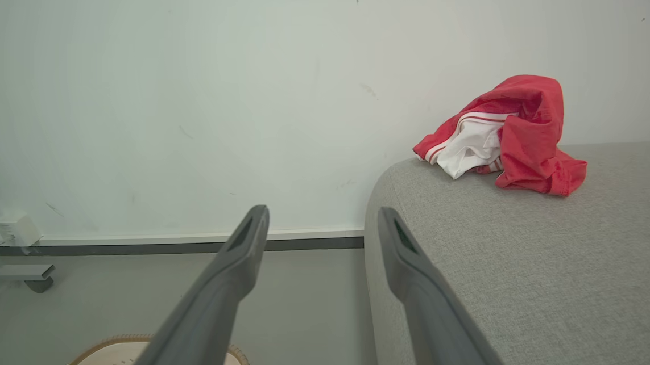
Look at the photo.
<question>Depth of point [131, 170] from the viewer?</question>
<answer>about 27.5 inches</answer>
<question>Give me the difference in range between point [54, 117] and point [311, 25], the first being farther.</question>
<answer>about 4.0 inches</answer>
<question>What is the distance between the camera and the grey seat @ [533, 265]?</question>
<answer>about 9.5 inches</answer>
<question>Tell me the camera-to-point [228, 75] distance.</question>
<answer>about 23.1 inches</answer>
